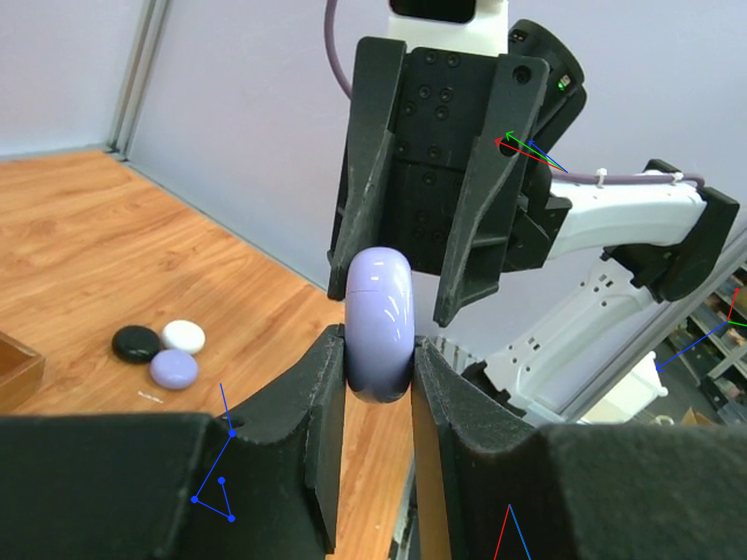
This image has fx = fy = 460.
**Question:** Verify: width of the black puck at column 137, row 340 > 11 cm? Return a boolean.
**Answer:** False

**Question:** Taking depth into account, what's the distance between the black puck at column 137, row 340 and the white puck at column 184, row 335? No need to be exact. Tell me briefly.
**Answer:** Looks like 5 cm.

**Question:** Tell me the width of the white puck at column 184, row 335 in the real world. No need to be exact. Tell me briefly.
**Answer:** I'd estimate 5 cm.

